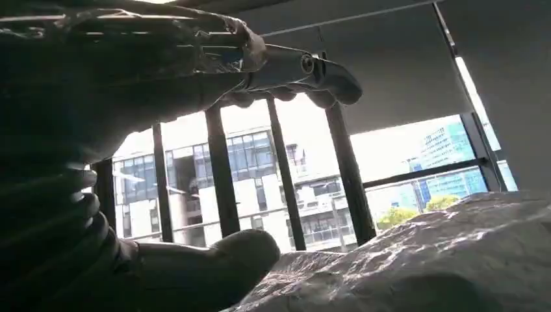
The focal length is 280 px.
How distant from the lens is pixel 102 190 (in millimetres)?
2428

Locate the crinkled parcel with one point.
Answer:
(455, 259)
